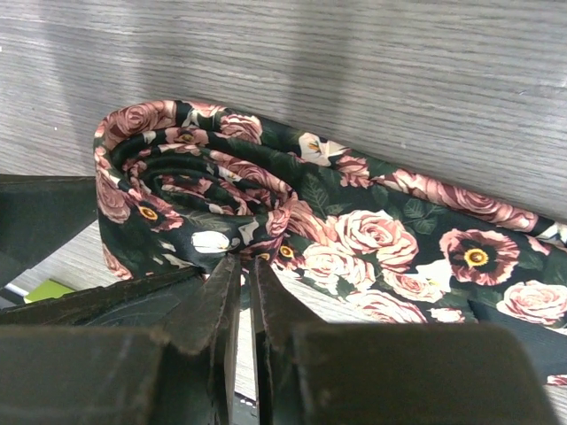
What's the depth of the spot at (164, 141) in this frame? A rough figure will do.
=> 15 centimetres
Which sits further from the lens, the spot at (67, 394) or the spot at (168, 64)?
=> the spot at (168, 64)
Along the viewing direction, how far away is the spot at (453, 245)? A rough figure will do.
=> 13 centimetres
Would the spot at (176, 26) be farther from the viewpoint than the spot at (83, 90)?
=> no
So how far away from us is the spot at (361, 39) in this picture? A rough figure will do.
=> 12 centimetres
